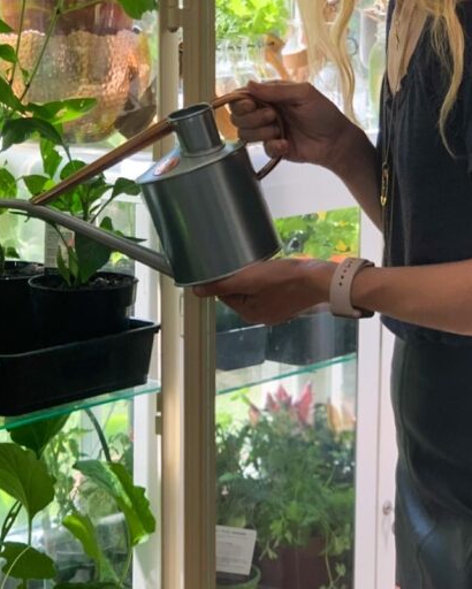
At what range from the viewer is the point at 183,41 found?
5.54 ft

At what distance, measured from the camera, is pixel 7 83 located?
1622 millimetres

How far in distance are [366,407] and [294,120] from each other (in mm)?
533

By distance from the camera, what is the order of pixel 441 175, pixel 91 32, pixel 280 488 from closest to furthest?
1. pixel 441 175
2. pixel 91 32
3. pixel 280 488

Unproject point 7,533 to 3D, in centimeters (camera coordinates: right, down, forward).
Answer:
(-26, 27, 176)

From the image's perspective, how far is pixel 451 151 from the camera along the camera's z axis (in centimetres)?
140

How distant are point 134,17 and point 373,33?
55 cm

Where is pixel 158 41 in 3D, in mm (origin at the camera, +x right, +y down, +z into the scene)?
(-84, -273, 1683)

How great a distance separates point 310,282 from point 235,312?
0.22 metres

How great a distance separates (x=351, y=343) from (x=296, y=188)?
25 centimetres

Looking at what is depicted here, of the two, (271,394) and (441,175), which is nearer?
(441,175)

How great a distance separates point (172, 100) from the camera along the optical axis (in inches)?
66.3

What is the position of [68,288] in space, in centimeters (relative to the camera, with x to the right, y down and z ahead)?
(-18, -1, 166)

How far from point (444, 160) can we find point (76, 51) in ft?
1.58

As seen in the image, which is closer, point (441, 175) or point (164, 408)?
point (441, 175)

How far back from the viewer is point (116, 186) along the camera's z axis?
1.65m

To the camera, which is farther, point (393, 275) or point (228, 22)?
point (228, 22)

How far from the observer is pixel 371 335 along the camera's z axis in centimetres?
207

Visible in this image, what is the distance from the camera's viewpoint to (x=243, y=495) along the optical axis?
6.40ft

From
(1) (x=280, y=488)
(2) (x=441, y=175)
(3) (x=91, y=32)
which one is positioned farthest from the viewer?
(1) (x=280, y=488)

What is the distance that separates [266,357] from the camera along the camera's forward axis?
1.94 meters

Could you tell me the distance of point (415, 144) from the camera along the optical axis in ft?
4.76

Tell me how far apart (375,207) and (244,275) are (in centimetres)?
26
